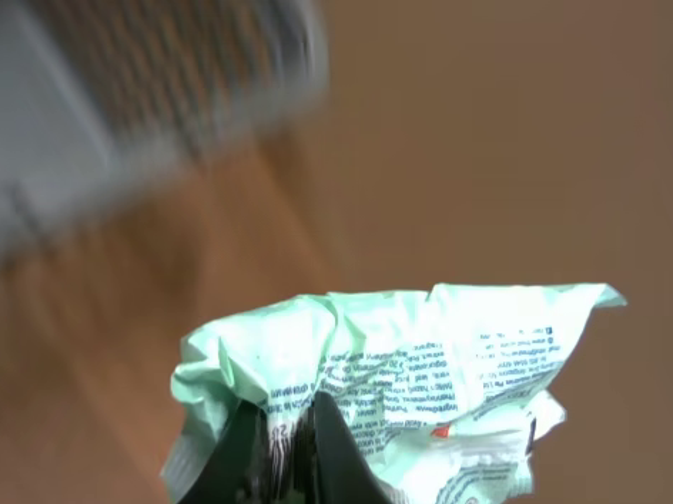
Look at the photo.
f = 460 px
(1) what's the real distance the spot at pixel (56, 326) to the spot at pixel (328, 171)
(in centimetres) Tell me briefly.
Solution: Looks like 37.8cm.
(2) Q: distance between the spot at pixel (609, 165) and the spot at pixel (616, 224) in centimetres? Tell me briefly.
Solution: Roughly 6.2cm.
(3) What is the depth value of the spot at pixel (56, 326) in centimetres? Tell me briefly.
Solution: 39.9cm or so.
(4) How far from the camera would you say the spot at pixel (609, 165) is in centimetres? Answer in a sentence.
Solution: That's 46.9cm.
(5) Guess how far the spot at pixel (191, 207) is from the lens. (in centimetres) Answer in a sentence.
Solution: I'd estimate 55.3cm.
